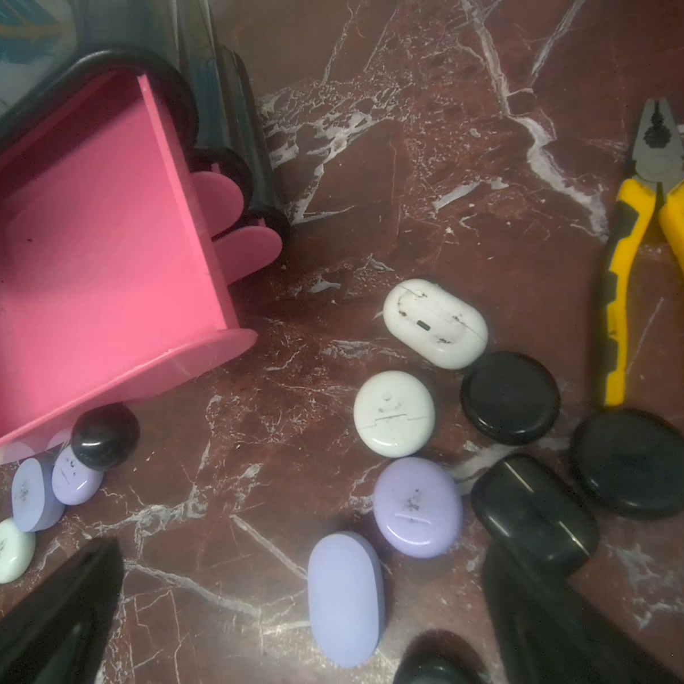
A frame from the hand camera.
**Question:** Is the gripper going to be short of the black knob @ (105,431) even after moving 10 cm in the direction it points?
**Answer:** No.

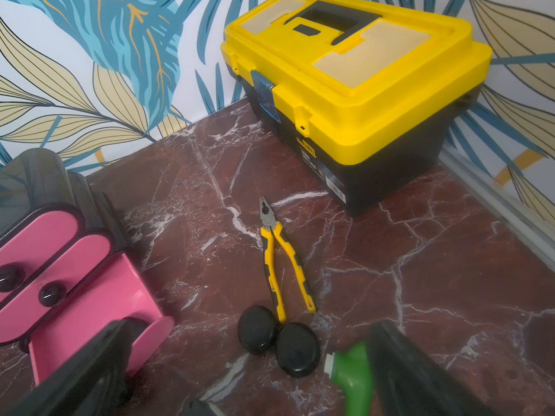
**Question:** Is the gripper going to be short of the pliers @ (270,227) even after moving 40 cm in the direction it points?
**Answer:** No.

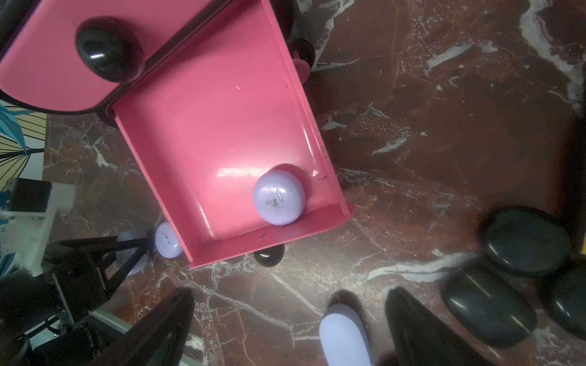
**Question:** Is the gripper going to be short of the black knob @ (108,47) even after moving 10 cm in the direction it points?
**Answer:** No.

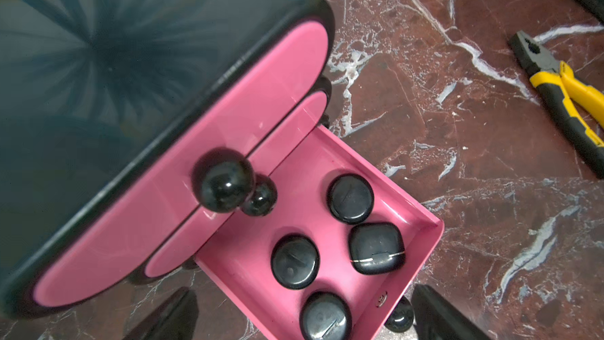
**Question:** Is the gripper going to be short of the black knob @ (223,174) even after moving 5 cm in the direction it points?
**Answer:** No.

